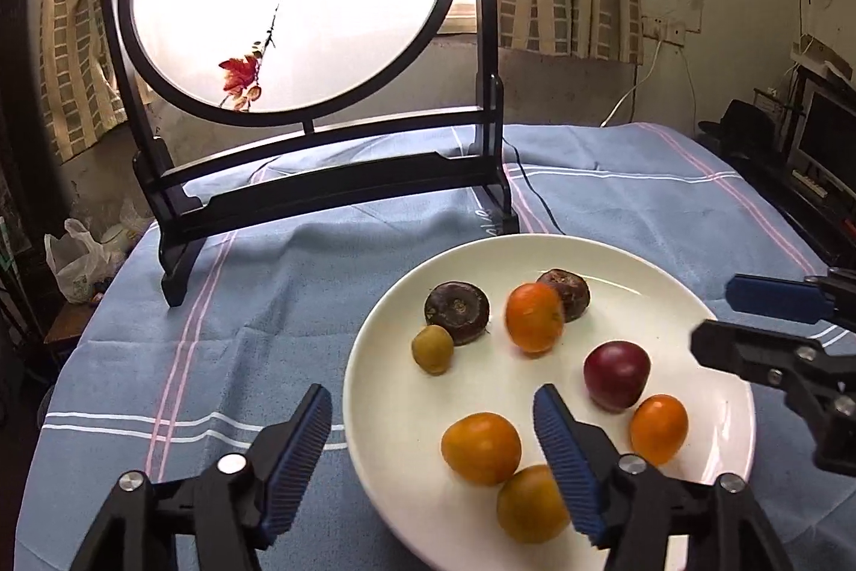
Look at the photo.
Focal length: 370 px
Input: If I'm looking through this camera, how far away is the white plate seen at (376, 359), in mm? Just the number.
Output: 216
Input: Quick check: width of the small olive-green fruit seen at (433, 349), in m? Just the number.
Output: 0.028
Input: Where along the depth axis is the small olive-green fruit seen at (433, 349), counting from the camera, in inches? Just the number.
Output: 8.6
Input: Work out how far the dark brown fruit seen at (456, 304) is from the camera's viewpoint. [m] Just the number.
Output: 0.242
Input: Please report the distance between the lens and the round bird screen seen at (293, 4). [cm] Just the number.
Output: 21.6
